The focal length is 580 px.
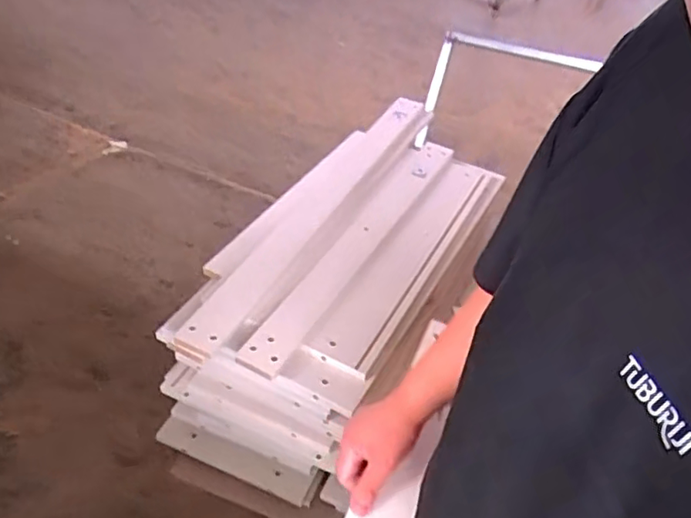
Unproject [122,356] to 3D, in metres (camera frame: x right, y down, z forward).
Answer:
(-0.744, 0.325, 1.948)

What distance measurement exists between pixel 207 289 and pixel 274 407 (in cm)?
28.8

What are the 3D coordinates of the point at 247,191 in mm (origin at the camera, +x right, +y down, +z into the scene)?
(-474, -328, 2837)

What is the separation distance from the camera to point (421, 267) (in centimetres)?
127.5

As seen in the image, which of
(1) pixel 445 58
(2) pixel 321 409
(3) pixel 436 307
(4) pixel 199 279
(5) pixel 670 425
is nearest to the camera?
(5) pixel 670 425

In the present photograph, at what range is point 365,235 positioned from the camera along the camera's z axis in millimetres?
1302

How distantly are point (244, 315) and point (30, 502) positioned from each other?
3.151 feet

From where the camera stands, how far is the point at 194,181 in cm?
273.3

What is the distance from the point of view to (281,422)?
3.589 feet

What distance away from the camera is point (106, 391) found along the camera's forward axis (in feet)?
6.058

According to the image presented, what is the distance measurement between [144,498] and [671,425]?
1.631 metres

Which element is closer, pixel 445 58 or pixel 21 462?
pixel 21 462

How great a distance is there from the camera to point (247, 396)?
1.110 meters

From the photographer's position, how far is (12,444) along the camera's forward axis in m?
1.677

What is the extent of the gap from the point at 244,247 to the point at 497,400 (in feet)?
3.223

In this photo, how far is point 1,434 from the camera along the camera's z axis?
1.693m

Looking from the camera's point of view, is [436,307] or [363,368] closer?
[363,368]

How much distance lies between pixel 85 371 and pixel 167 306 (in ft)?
1.296

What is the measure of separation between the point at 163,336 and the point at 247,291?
0.626 ft

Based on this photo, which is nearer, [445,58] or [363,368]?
[363,368]

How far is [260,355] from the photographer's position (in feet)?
3.394

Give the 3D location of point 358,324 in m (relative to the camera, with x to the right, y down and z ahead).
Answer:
(0.025, 0.127, 1.126)

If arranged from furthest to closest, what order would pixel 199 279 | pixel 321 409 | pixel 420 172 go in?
pixel 199 279 → pixel 420 172 → pixel 321 409
